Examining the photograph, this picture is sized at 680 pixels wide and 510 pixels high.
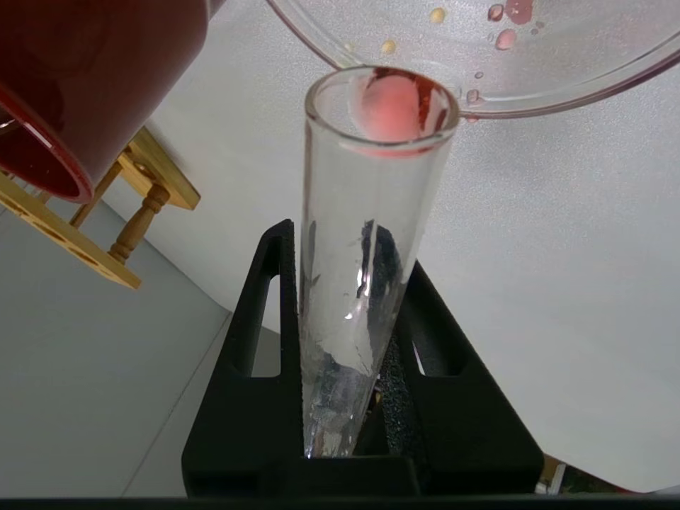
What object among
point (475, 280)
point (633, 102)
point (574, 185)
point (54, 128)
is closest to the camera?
point (54, 128)

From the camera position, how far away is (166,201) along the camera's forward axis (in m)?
0.337

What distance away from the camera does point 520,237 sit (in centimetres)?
21.0

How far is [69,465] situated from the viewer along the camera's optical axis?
570mm

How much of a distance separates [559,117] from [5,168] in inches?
7.10

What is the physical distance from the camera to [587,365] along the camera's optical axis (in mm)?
289

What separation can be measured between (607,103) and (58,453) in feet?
2.201

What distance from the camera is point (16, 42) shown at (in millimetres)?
87

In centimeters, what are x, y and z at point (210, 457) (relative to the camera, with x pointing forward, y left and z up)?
(6.6, 1.9, -3.0)

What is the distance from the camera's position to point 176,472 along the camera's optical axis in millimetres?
784

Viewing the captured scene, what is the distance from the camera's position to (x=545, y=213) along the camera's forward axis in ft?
0.617

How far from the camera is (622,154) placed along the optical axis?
14.8cm

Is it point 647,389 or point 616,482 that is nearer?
point 647,389

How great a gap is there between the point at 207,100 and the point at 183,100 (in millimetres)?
19

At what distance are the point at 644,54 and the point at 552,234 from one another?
12.6 centimetres

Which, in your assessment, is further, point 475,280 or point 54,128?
point 475,280

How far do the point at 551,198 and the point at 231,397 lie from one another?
149mm

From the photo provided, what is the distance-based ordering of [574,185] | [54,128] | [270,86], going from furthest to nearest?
[270,86] > [574,185] > [54,128]

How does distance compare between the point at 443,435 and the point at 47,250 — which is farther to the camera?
the point at 47,250

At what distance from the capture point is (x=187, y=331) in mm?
719

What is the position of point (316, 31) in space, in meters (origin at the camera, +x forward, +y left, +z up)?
(0.105, 0.006, 0.052)

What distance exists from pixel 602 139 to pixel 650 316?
4.37 inches

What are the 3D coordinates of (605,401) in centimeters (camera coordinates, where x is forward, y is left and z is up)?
(32.4, -17.6, -9.8)
